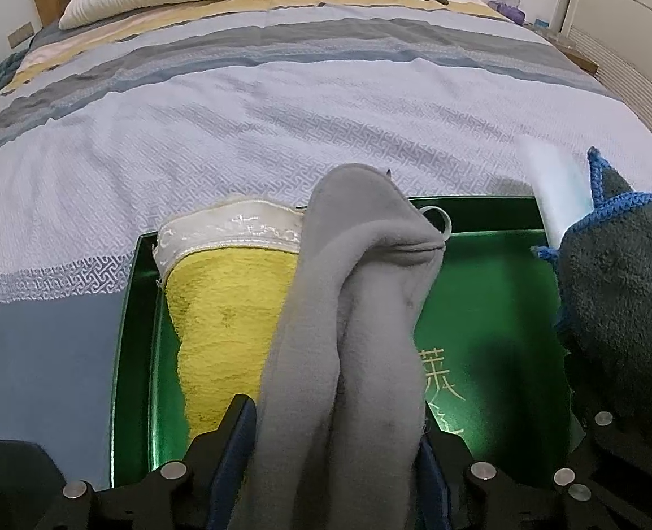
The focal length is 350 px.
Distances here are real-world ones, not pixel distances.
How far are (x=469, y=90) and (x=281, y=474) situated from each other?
0.42 metres

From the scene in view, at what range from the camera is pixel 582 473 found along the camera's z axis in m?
0.07

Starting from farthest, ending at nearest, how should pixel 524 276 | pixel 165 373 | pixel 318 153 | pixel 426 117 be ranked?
pixel 426 117 → pixel 318 153 → pixel 524 276 → pixel 165 373

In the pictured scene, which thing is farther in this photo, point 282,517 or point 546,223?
point 546,223

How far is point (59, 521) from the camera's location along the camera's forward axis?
0.04 m

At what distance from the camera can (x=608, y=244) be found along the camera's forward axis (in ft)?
0.32

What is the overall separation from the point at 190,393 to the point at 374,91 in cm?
33.3

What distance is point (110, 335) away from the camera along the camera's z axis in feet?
0.57

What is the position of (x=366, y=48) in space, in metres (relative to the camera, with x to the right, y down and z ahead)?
(0.058, -0.318, 0.436)

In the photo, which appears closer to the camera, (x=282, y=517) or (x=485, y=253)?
(x=282, y=517)

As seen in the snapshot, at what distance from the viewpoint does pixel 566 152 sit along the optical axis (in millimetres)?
290

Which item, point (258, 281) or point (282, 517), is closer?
point (282, 517)

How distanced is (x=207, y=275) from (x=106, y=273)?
0.368 ft

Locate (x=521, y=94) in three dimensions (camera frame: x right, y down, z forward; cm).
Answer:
(25.4, -23.6, 37.0)

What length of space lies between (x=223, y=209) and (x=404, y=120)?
0.21m

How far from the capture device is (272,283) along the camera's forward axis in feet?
0.46

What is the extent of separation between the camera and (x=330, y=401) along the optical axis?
9.9cm

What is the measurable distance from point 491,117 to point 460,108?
34 mm

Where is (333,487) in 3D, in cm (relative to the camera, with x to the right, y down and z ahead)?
(0.2, 6.6, 8.9)

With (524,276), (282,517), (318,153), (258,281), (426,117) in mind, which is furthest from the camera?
(426,117)

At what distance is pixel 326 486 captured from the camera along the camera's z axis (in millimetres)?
91

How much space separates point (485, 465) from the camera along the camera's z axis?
0.07 meters

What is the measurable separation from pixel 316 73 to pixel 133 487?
1.373 ft
